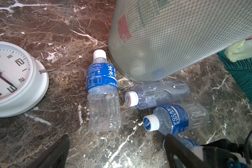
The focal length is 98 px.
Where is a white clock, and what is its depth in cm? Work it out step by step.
Location: (5, 77)
Edge pixels: (14, 44), (14, 115)
Apparent span = 115 - 44 = 71 px
Actual span ≈ 11.1 cm
Depth = focal length · actual span / apparent span = 98 · 11.1 / 71 = 15.3 cm
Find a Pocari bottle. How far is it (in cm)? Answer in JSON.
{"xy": [175, 118], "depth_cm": 20.5}
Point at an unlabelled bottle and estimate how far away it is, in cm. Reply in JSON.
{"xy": [158, 94], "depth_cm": 22.5}
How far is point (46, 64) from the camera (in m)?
0.221
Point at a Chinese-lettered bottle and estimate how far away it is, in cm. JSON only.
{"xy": [103, 91], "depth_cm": 17.9}
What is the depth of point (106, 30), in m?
0.313
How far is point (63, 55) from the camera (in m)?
0.240
